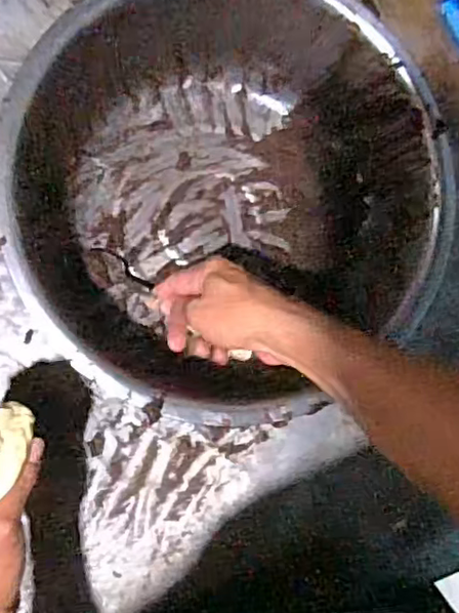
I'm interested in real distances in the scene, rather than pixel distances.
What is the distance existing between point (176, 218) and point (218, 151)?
77 mm

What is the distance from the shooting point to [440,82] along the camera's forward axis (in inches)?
25.64

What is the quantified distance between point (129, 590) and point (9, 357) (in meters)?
0.24

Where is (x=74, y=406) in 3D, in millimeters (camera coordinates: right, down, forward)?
(-145, 93, 580)

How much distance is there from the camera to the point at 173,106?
1.974 feet

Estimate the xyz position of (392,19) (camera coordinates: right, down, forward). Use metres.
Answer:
(0.159, -0.278, 0.645)

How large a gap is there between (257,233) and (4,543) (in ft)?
1.17

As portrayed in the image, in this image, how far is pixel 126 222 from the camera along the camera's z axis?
59.0 cm

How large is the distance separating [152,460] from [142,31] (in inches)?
15.29

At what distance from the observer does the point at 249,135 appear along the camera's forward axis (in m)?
0.62

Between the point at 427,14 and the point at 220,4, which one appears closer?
the point at 220,4

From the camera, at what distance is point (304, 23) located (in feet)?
1.93

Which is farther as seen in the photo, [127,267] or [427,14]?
[427,14]

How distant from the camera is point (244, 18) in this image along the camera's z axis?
23.20 inches

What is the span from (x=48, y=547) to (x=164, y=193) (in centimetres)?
35.0

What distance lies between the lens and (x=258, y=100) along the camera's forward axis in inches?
24.23

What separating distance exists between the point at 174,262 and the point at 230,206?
76 mm

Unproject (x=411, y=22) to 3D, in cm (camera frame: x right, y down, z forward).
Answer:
(17.8, -27.7, 64.9)

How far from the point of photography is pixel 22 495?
0.42 metres

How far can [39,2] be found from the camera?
0.59 metres
